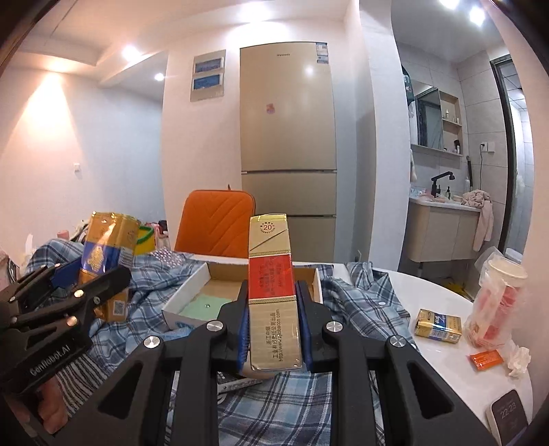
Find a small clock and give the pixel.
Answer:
[508, 415]

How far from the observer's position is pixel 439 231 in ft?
3.659

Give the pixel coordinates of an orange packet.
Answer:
(486, 360)

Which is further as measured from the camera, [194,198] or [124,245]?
[194,198]

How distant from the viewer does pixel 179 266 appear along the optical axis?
1.662ft

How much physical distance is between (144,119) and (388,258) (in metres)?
3.663

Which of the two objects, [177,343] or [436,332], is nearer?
[177,343]

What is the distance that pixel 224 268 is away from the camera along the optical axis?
17.63 inches

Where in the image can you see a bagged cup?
(498, 298)

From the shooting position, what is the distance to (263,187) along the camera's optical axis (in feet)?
3.744

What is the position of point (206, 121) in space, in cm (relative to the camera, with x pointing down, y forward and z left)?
(-92.4, 154.5, 57.6)

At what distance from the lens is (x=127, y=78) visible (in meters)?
1.695

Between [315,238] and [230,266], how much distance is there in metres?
0.805

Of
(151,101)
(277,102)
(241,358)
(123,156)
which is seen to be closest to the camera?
(241,358)

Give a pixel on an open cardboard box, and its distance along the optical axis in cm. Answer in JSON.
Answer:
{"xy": [192, 292], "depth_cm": 38.0}

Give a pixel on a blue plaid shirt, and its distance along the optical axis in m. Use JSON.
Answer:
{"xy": [275, 405], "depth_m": 0.175}

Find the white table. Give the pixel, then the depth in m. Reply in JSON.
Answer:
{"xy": [429, 292], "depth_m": 0.367}

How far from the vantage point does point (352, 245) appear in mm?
1670

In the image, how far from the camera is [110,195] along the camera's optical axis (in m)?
2.212

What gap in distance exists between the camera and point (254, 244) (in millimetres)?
116

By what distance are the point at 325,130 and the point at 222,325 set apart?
1.137m

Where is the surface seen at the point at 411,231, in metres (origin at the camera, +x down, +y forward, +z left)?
(0.003, 1.241, -0.954)

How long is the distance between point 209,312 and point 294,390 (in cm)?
19.6
